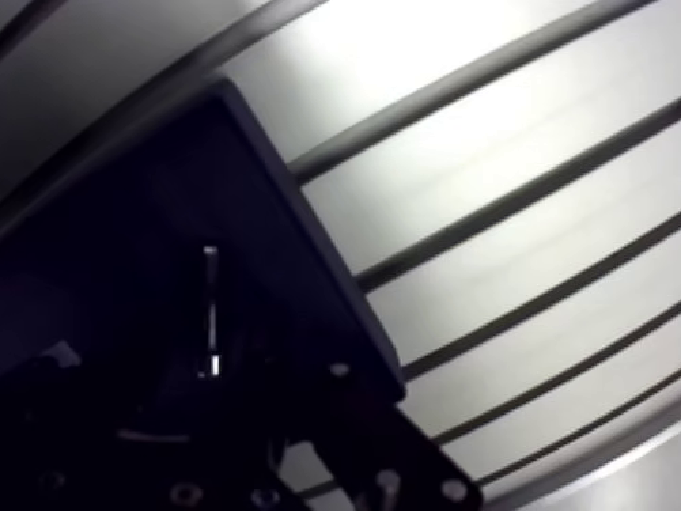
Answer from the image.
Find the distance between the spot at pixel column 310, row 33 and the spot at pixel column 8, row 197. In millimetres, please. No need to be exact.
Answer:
129 mm
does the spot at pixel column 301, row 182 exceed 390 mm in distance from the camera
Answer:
No
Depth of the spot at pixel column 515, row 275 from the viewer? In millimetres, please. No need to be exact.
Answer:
203 mm
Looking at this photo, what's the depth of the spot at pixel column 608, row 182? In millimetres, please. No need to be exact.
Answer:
188 mm
